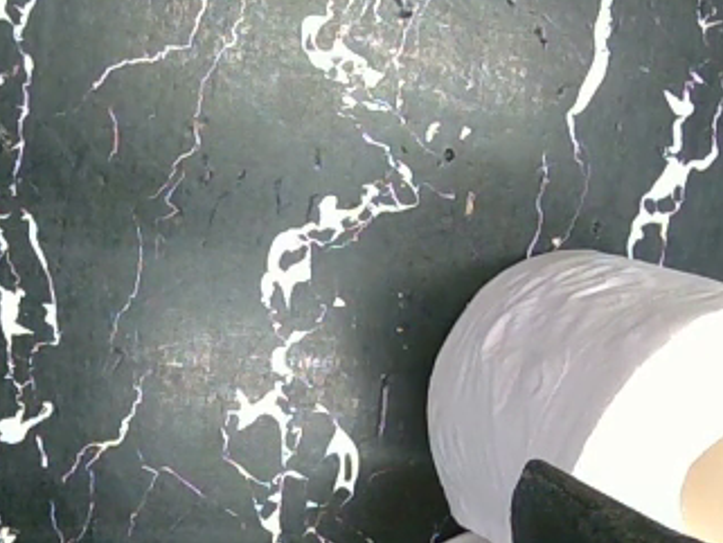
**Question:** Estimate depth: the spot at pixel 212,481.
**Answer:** 30.3 cm.

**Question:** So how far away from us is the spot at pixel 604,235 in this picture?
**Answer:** 33.5 cm.

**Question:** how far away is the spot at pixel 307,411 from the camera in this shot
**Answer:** 31.0 cm.

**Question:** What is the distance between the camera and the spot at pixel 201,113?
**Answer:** 28.1 cm.

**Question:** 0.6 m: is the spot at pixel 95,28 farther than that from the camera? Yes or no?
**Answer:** No.

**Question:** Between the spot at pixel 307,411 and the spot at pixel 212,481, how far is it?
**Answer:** 4.1 cm.

